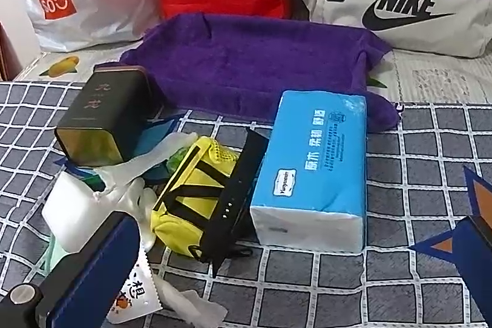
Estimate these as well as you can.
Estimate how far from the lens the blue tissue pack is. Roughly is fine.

I'd say 283 millimetres.

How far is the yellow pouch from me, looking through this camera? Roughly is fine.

I'd estimate 301 millimetres.

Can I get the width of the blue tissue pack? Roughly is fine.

I'd estimate 86 millimetres.

